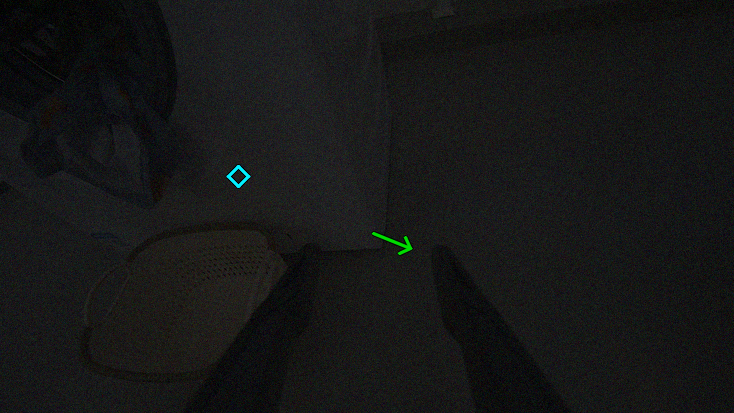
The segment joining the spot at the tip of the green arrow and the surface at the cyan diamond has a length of 273 millimeters.
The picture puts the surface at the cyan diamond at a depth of 344 millimeters.
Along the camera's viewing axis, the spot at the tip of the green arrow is 452 millimeters out.
